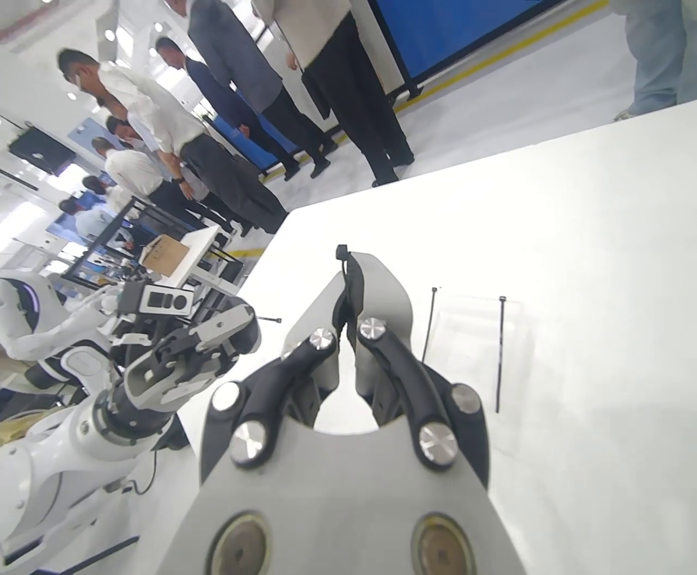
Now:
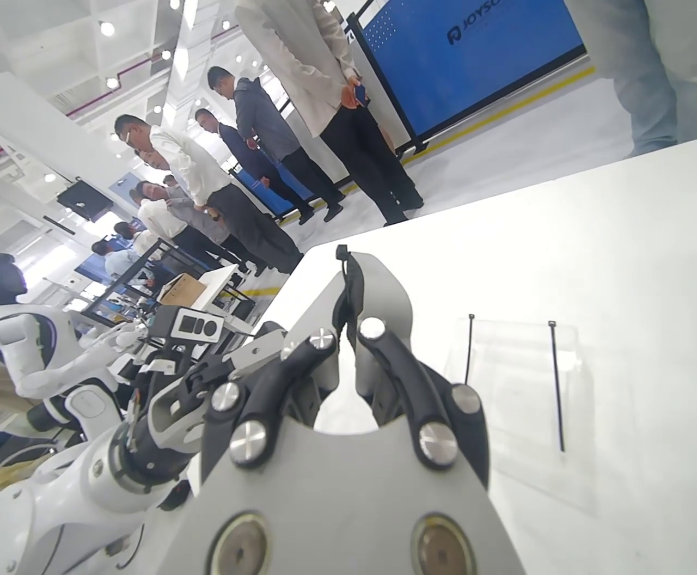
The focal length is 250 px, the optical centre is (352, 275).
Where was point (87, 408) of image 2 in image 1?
[84, 367]
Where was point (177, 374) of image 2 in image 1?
[151, 346]
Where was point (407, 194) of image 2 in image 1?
[398, 148]
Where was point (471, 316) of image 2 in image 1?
[435, 289]
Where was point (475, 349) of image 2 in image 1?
[436, 318]
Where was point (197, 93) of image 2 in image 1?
[156, 14]
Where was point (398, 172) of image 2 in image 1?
[390, 123]
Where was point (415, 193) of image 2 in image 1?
[406, 147]
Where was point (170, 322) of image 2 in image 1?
[137, 298]
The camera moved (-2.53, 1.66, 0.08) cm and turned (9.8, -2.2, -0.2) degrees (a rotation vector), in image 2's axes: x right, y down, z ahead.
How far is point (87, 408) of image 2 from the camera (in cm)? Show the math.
In image 1: (84, 367)
Lens distortion: too large to triangulate
Depth ~ 133.6 cm
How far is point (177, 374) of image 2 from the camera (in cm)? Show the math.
In image 1: (151, 346)
Lens distortion: too large to triangulate
Depth ~ 23.3 cm
